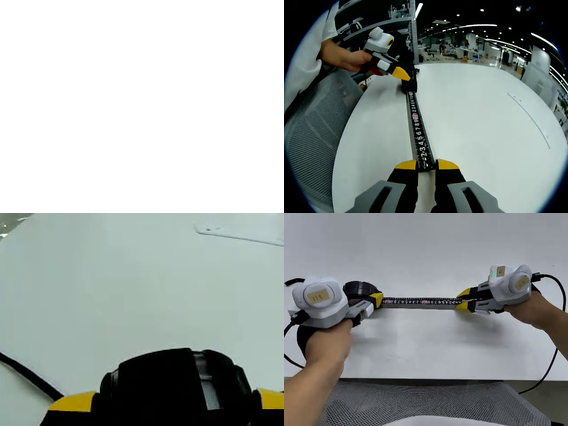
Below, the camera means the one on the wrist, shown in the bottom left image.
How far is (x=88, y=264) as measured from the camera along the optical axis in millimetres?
306

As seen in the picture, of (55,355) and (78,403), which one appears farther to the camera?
(55,355)

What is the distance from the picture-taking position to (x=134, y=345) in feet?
0.67

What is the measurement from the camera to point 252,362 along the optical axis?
0.614 ft

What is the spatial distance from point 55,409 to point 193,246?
0.36m

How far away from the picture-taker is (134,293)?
0.26 m

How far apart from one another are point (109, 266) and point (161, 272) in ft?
0.26

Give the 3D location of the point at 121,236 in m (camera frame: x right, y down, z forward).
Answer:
(-0.045, -0.160, 0.387)

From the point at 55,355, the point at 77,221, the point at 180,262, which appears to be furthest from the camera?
the point at 77,221

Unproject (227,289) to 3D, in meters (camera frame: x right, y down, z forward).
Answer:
(0.119, -0.041, 0.274)

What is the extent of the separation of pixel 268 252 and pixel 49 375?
0.47 m

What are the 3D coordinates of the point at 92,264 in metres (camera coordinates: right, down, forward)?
(-0.078, -0.082, 0.307)

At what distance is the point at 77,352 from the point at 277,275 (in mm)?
347

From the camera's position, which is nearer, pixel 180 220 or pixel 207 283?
pixel 207 283

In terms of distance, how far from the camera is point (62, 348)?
0.643 ft

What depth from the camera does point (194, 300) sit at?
0.835ft

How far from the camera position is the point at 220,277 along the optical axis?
0.30 metres

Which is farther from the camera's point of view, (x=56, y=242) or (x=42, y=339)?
(x=56, y=242)

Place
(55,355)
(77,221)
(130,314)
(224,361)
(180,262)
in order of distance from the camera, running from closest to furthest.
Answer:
(224,361) → (55,355) → (130,314) → (180,262) → (77,221)

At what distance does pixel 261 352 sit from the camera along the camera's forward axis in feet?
0.64

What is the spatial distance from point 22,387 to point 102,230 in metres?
0.34

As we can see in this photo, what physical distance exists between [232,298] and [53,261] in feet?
0.93

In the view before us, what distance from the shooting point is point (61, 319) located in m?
0.22
